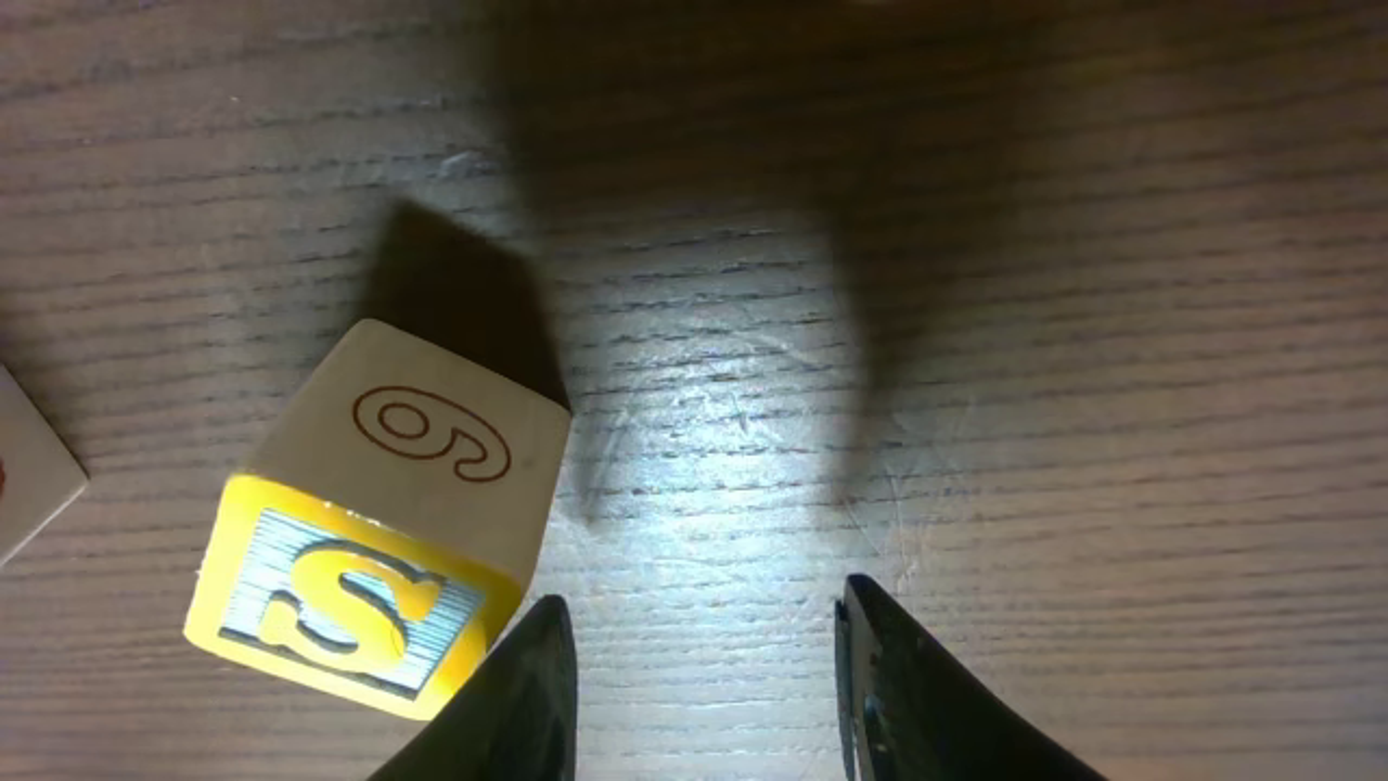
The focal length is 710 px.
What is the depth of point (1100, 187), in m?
0.078
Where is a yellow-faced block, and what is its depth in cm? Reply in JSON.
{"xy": [374, 549], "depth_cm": 6.9}
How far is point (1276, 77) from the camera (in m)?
0.072
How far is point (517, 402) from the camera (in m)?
0.090
